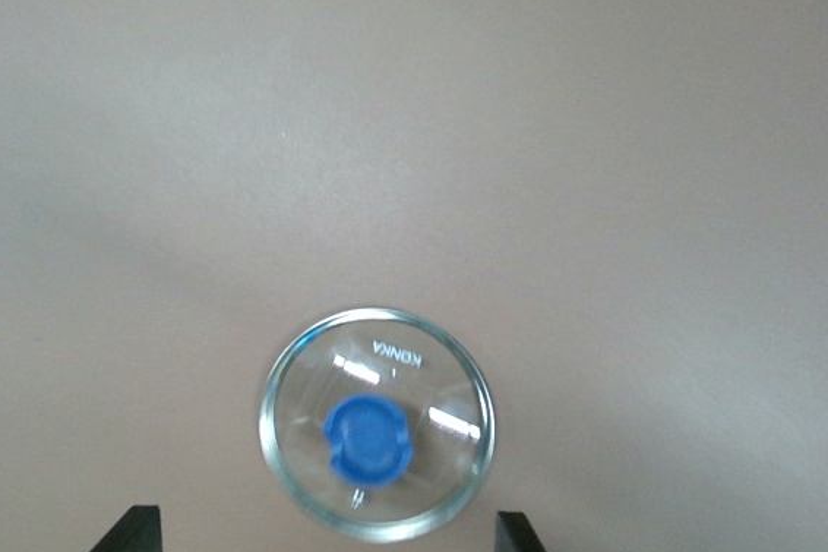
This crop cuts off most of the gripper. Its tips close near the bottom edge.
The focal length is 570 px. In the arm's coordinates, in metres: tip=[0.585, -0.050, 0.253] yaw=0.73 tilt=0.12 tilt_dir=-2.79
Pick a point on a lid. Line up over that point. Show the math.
Lid: at (378, 416)
Spot straight below the gripper: (386, 409)
Offset right in the picture: about -0.005 m
Offset up in the picture: about -0.005 m
Picture right, in the arm's axes = (cos(yaw), sin(yaw)) = (cos(0.73), sin(0.73)) = (0.745, 0.667)
Picture up, in the arm's axes = (-sin(yaw), cos(yaw)) = (-0.667, 0.745)
Move = offset right * picture right + offset up * picture up = -0.005 * (0.745, 0.667) + (-0.005) * (-0.667, 0.745) = (0.000, -0.007) m
Goal = tip + move = (0.585, -0.050) + (0.000, -0.007) = (0.585, -0.057) m
Length of the move = sqrt(0.000^2 + (-0.007)^2) = 0.007 m
Lined up before moving (within 0.02 m)? 0.007 < 0.02, so yes
